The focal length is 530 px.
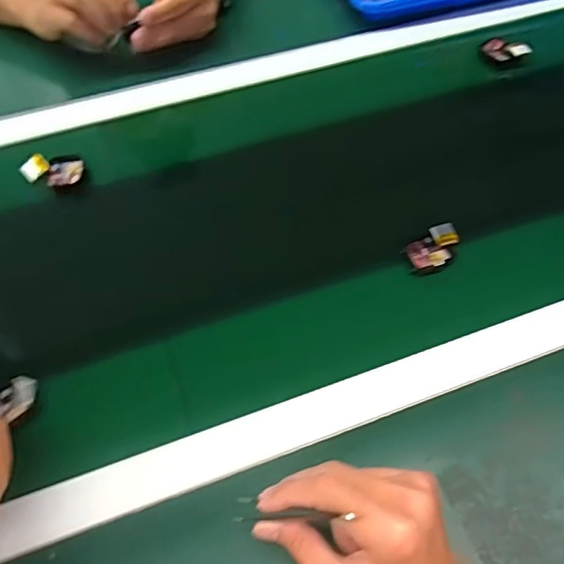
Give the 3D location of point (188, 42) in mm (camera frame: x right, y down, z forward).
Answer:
(-109, -291, 745)

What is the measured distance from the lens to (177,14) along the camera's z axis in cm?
67.4

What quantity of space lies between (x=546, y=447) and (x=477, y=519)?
0.09 meters

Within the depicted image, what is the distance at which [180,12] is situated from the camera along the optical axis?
676 mm

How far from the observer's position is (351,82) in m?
0.66

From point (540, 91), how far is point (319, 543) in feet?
7.83

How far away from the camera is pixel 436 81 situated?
66.7cm

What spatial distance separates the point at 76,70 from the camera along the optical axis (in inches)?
29.67

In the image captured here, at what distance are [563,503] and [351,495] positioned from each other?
0.19 metres

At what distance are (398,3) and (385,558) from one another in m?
0.68

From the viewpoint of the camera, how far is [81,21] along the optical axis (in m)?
0.65

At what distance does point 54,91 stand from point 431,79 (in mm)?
461

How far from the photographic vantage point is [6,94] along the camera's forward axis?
75.7 cm

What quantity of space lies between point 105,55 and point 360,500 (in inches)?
26.84

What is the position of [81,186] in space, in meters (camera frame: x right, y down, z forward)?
(-0.203, -0.092, 0.611)

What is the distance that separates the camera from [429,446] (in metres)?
0.38

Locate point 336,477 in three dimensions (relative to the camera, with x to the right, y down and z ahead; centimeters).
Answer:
(3.2, 11.0, 28.3)

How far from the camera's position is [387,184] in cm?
67.0
